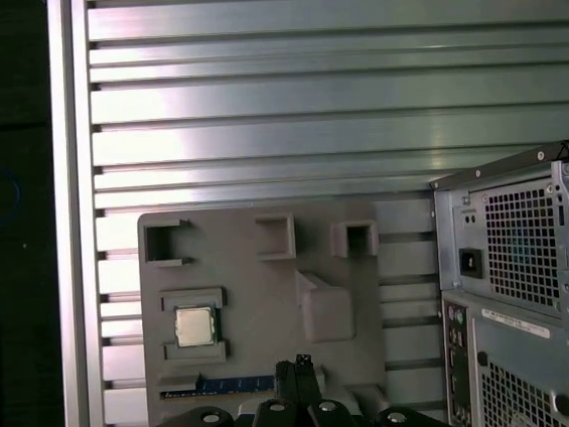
> How much distance separates the camera from the cpu at pixel (193, 327)? (in cm) Roughly is fine.
34
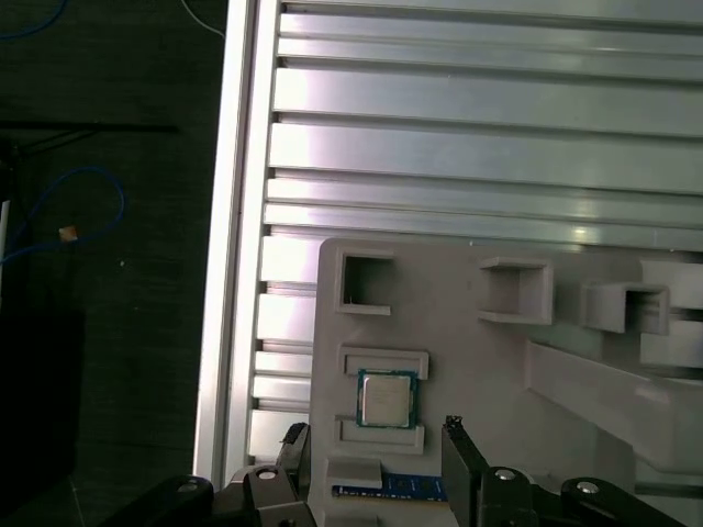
> How much distance separates the camera from pixel (423, 86)? (in cm) Roughly is fine.
30
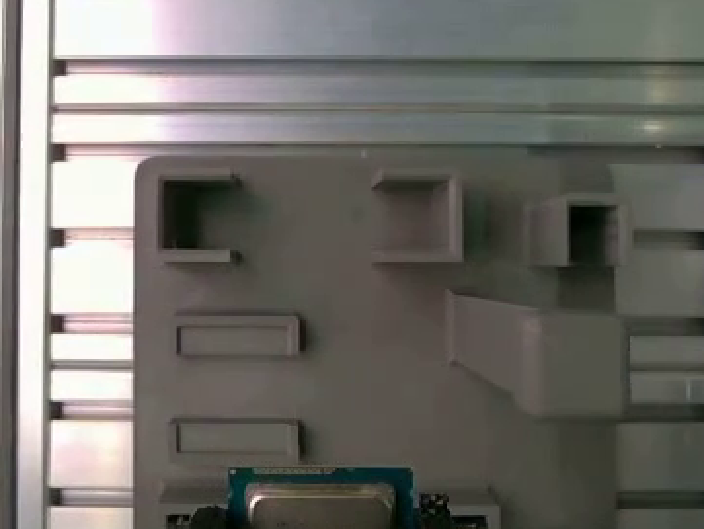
> How much distance separates the camera from the mauve-grey tray at pixel (338, 381)? (in cm) Roughly is fine.
35
